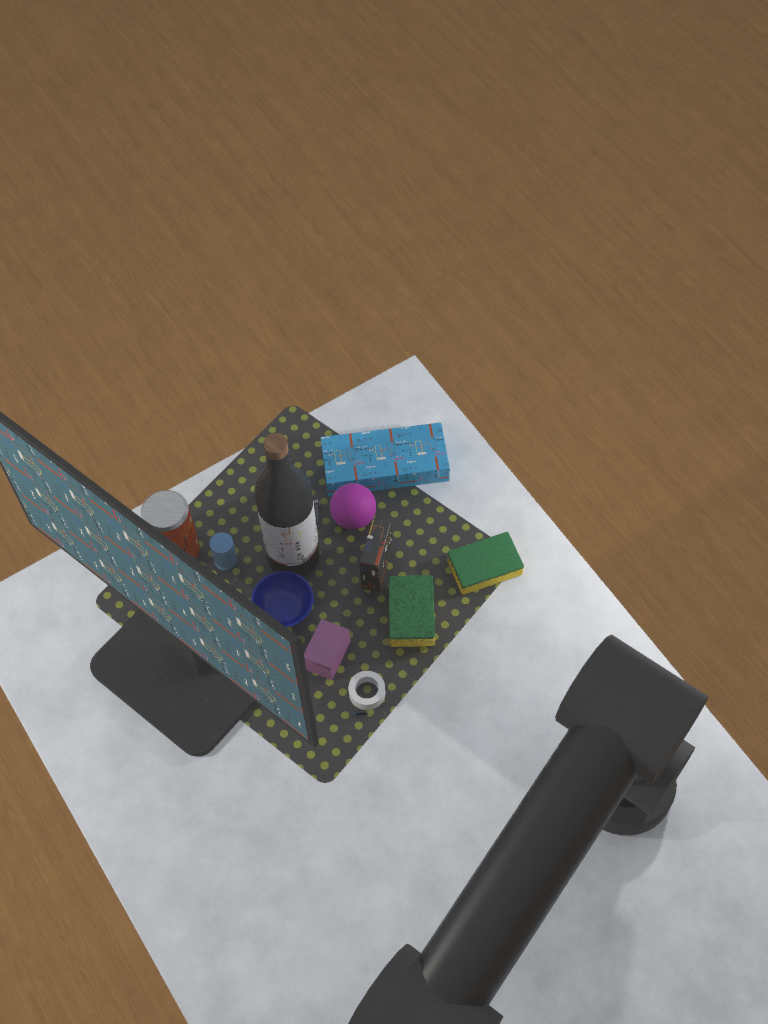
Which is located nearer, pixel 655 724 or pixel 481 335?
pixel 655 724

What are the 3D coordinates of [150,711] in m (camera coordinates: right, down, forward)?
(-0.316, 0.270, 1.845)

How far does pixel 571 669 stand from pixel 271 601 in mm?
430

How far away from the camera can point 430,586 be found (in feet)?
6.26

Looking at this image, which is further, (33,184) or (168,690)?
(33,184)

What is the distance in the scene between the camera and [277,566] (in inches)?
76.03

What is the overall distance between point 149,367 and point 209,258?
35.6cm

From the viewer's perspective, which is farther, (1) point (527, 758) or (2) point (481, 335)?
(2) point (481, 335)

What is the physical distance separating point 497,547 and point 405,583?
0.471 ft

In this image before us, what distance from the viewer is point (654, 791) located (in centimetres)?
163.2

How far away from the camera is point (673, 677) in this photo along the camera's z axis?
4.233 ft

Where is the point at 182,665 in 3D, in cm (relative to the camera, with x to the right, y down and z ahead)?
(-27.7, 21.1, 187.8)

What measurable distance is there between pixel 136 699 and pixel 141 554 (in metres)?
0.36

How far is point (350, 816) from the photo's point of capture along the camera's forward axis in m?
1.78

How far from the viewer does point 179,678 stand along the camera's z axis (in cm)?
186.8

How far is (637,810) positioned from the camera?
1.74 m

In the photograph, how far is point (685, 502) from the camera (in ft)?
10.06
